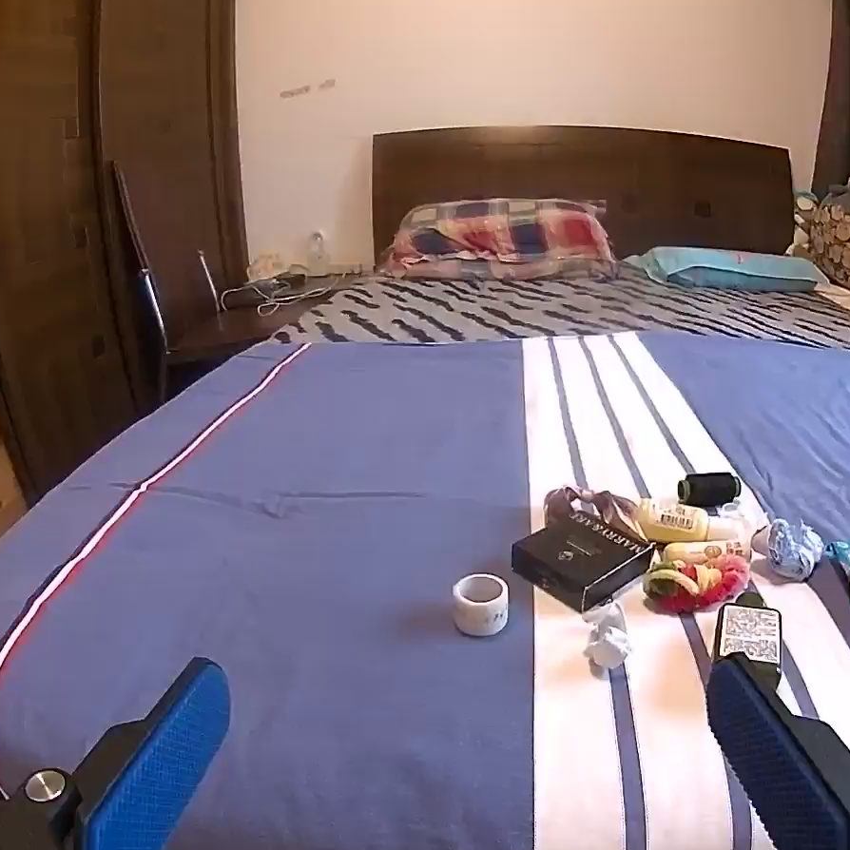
Q: If you start at the blue cover seen at <421, 813> and move toward the black box seen at <579, 559> in the picture, do you go down or up?
A: up
Q: Does the black box seen at <579, 559> measure less than 10 centimetres in width? True or false?
A: true
Q: If the robot picked up the black box seen at <579, 559> and set it down at the blue cover seen at <421, 813>, would the object move farther from the camera or closer to the camera?
A: closer
Q: hey, quick one: which side does the black box seen at <579, 559> need to scoot toward to be centred horizontally in the picture?
A: left
Q: In this image, would the blue cover seen at <421, 813> be right or left of the black box seen at <579, 559>?
A: left
